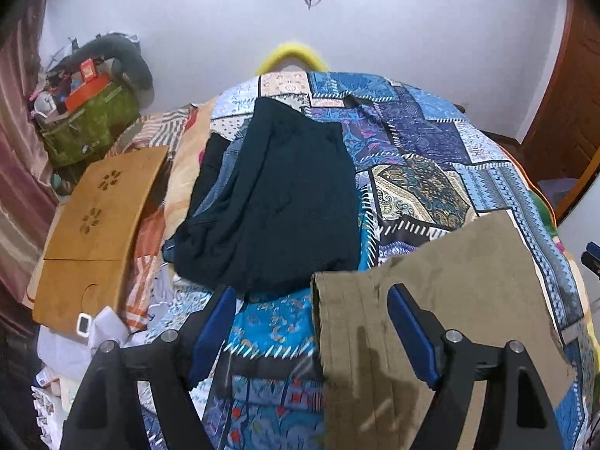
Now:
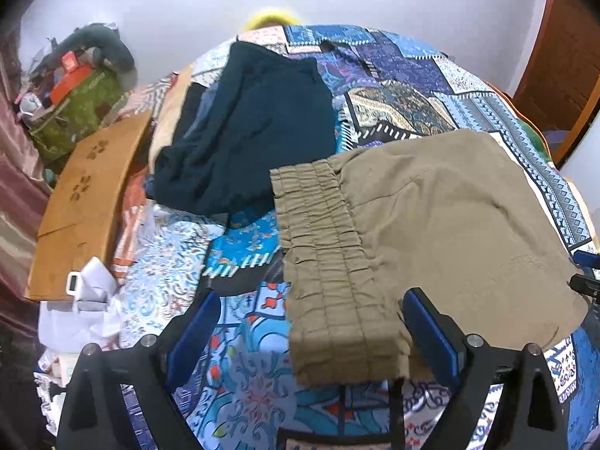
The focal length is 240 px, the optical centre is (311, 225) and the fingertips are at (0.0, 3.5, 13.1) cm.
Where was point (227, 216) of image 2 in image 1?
[246, 291]
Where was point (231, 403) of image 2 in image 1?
out of view
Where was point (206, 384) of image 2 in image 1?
[226, 443]
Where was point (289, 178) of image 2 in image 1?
[333, 287]
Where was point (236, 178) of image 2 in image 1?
[260, 259]
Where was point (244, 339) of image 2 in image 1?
[270, 423]
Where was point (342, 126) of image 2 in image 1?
[366, 216]
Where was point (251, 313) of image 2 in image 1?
[279, 406]
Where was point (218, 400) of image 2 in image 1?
out of view
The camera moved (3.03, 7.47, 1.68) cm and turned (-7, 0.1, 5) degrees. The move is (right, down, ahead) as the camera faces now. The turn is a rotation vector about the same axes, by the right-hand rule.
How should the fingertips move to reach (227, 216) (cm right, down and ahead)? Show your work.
Same point in image 1: (246, 291)
Lens distortion: too large to triangulate
Depth ≈ 32.1 cm
Right of the camera ≈ -11.8 cm
Down from the camera ≈ -1.3 cm
Offset = (right, down, depth) - fingertips = (-11.8, -1.3, 32.1) - (0.0, 3.5, 13.1) = (-11.8, -4.8, 19.0) cm
Between the fingers? no
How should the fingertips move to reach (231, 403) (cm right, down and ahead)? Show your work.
Same point in image 1: out of view, so can't triangulate
Depth ≈ 14.9 cm
Right of the camera ≈ -6.6 cm
Down from the camera ≈ 14.7 cm
Offset = (right, down, depth) - fingertips = (-6.6, 14.7, 14.9) - (0.0, 3.5, 13.1) = (-6.6, 11.2, 1.8) cm
Between the fingers? no
